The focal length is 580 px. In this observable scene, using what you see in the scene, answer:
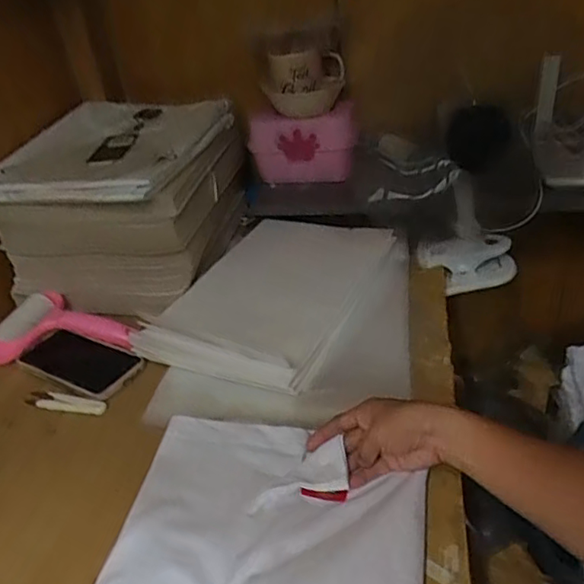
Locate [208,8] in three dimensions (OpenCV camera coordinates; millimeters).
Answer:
(-142, -479, 967)

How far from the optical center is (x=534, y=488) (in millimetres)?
404

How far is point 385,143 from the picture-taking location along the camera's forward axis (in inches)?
40.04

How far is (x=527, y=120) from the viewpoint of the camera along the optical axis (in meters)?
0.950

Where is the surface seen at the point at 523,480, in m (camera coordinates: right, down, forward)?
(0.164, 0.134, 0.409)

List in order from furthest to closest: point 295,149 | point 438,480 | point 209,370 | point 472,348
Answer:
point 472,348, point 295,149, point 209,370, point 438,480

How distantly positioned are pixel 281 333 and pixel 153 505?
25.0cm

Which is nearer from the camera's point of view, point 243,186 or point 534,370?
point 534,370

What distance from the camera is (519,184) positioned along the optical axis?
812 millimetres

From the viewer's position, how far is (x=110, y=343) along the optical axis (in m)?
0.730

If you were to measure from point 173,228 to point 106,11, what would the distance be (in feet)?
1.668

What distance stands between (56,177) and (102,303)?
0.592 feet

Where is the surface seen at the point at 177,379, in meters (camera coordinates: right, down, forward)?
(-0.132, 0.100, 0.662)

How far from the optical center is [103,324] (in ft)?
2.414

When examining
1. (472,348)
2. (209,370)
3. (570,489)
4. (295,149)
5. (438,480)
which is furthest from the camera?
(472,348)

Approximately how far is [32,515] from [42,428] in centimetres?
11.6

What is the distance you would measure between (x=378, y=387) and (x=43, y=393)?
38.7 cm

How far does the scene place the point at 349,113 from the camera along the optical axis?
949 mm

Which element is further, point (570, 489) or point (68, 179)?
point (68, 179)

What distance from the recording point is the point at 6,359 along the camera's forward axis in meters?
0.724

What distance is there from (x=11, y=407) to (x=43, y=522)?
181 mm

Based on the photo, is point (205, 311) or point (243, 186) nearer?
point (205, 311)

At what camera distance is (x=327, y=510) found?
49.4cm
